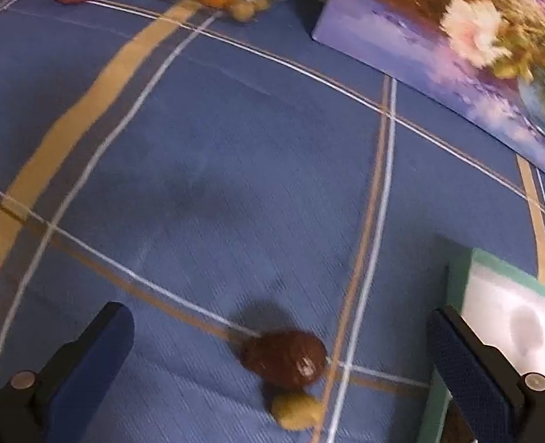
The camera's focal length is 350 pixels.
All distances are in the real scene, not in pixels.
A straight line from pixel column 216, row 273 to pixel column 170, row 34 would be 22.3 cm long.
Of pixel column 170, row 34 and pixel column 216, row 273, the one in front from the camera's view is pixel column 216, row 273.
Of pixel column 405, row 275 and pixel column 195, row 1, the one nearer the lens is pixel column 405, row 275.
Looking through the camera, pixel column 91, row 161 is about 21.0 cm away.
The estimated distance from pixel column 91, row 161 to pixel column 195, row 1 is 22.4 cm.
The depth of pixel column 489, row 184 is 30.9 cm.
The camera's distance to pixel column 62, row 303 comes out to 17.0 cm.
